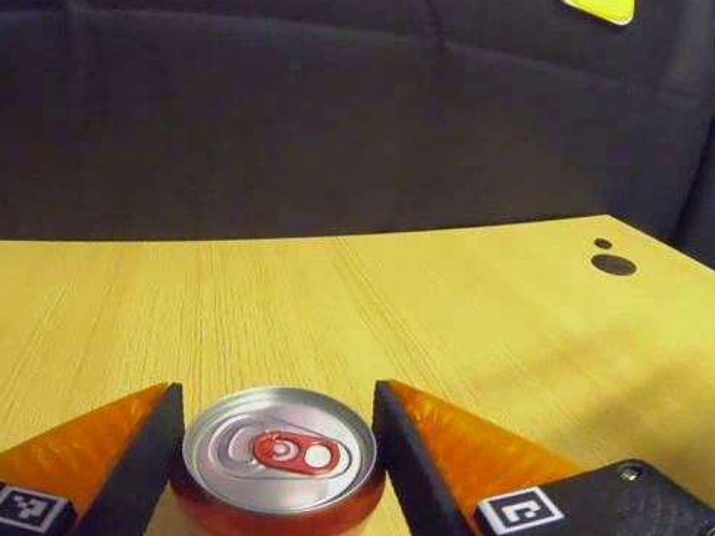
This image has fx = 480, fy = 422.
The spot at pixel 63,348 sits 29.9 cm from the camera.
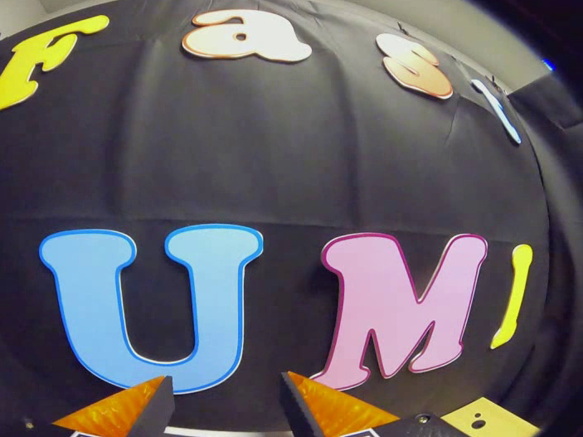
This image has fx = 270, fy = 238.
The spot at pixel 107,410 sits 6.5 cm from the camera.
